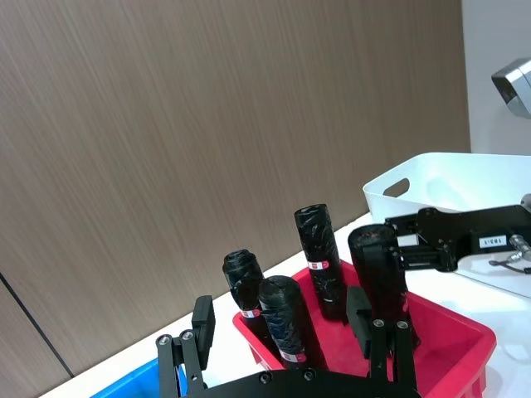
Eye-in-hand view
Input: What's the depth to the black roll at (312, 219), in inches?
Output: Approximately 16.7 inches.
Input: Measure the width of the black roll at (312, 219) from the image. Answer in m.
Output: About 0.043 metres.
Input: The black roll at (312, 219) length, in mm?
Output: I'd guess 158 millimetres.
